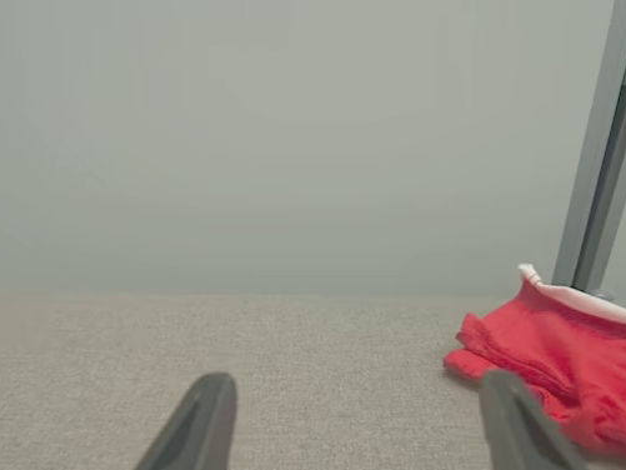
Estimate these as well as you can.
- closer to camera (point <284, 45> vs point <454, 304>): point <454, 304>
- point <327, 459> camera depth (cm): 25.8
- lens-to-point <365, 94> distance (cm): 65.7
- point <215, 308> depth from viewpoint (cm): 41.9
- true distance point <284, 45> to point <355, 225> (cm): 19.4
- distance point <327, 459> to point <365, 94> (cm): 46.7
- point <607, 94> distance from viewpoint (cm): 66.1
